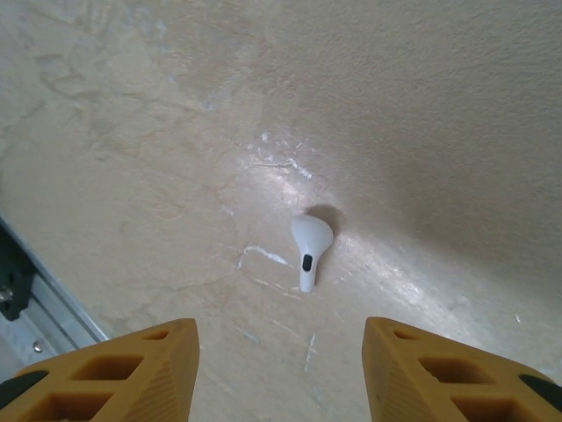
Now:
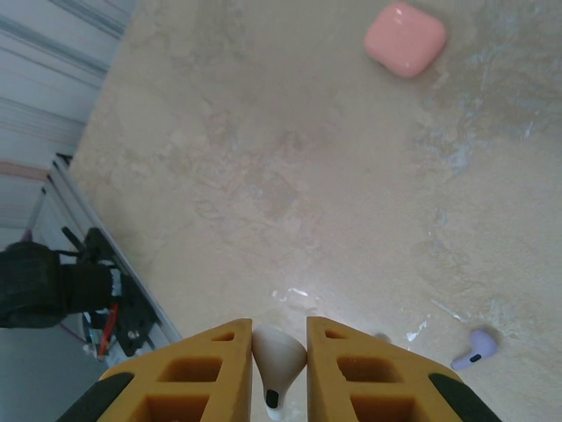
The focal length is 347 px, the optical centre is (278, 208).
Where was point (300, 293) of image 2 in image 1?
[272, 256]
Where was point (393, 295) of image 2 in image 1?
[501, 286]
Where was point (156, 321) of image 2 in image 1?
[36, 273]
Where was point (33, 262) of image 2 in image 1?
out of view
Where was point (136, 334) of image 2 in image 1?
[8, 293]
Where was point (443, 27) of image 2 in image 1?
out of view
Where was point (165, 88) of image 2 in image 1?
out of view
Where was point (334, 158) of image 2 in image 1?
out of view
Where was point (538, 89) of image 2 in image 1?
out of view
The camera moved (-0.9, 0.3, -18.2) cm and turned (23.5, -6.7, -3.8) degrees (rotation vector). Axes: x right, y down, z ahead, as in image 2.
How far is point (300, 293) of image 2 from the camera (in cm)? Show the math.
Same point in image 1: (272, 256)
Lens distortion: small
Corrected for the turn = (272, 256) rotated by (-23.5, 6.7, 3.8) degrees = (307, 421)
Disparity in y = 421 - 293 = 128 px
Pixels from centre = 421 - 208 = 213 px
Depth = (focal length * move down - pixels from centre * move ahead) / disparity = (347 * 0.3 - 213 * (-18.2)) / 128 = (104.1 - (-3876.6)) / 128 = 3980.7 / 128 = 31.1 cm
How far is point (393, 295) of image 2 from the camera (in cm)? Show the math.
Same point in image 1: (501, 286)
Lens distortion: small
Corrected for the turn = (501, 286) rotated by (-23.5, 6.7, 3.8) degrees = (614, 505)
Disparity in x = 614 - 393 = 221 px
Pixels from centre = 614 - 278 = 336 px
Depth = (focal length * move right - pixels from centre * move ahead) / disparity = (347 * (-0.9) - 336 * (-18.2)) / 221 = (-312.3 - (-6115.2)) / 221 = 5802.9 / 221 = 26.3 cm
